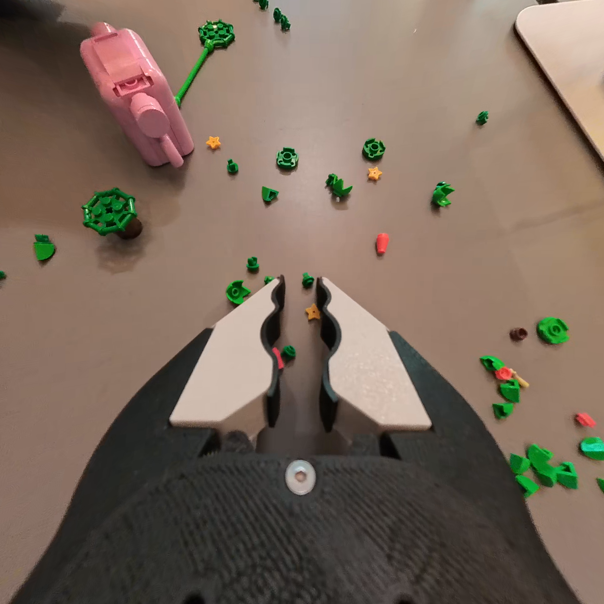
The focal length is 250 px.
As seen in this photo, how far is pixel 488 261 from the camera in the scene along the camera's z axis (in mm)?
165

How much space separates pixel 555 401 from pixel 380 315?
10.7cm

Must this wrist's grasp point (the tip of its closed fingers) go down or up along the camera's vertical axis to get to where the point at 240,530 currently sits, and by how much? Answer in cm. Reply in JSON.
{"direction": "down", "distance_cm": 5.3}

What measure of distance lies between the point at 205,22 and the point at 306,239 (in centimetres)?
22.0

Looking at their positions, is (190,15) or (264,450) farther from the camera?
(190,15)

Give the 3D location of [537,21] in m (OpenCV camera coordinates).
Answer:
(0.209, -0.249, 0.225)

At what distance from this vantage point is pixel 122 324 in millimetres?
146

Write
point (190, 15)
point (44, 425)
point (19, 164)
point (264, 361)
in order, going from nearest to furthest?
point (264, 361) < point (44, 425) < point (19, 164) < point (190, 15)

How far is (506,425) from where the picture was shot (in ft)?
0.454

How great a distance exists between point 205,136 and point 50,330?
16.0 cm

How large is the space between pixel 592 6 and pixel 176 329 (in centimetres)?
45.4

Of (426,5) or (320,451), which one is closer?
(320,451)

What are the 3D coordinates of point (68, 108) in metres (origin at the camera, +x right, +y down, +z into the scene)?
(-0.172, -0.142, 0.186)

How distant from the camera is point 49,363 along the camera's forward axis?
139 mm

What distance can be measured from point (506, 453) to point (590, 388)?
65 millimetres

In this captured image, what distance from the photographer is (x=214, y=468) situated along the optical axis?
5.1 centimetres

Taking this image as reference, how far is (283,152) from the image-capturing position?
0.590ft

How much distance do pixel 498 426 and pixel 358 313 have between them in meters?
0.111

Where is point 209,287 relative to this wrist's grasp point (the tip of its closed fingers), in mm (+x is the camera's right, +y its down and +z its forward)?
(-57, 5, 2)

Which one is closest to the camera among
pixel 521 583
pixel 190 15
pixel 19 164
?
pixel 521 583

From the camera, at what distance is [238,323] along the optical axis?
0.097 metres

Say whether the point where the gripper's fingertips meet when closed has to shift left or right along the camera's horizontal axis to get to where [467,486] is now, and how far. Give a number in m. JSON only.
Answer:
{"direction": "right", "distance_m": 0.034}

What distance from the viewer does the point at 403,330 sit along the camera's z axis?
151 mm

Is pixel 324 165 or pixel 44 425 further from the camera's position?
pixel 324 165

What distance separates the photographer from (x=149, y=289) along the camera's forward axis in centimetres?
15.3

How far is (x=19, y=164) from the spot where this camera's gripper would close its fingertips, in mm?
209

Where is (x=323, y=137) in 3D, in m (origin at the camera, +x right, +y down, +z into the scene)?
(0.016, -0.122, 0.188)
